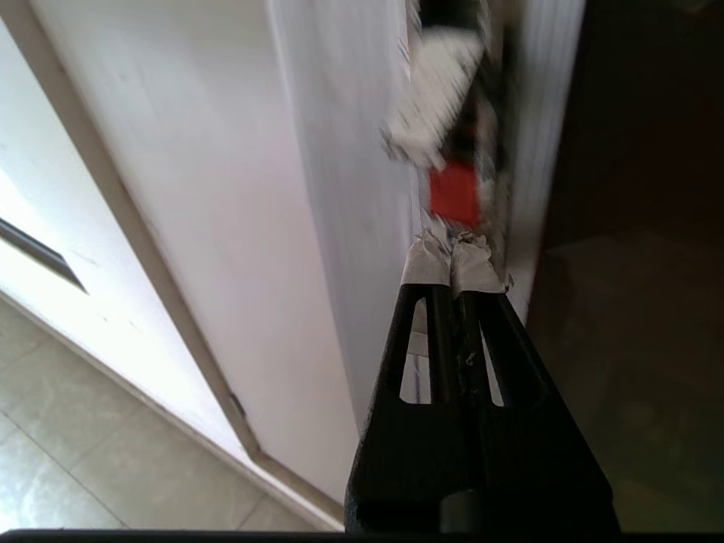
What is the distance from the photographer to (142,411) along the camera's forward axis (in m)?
1.729

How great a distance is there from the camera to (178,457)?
159.2 cm

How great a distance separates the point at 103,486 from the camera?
1.569 metres

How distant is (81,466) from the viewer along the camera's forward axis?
163.1 centimetres

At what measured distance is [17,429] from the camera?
176.9cm

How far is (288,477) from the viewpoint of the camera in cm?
130.8

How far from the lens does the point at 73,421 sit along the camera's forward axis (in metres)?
1.752
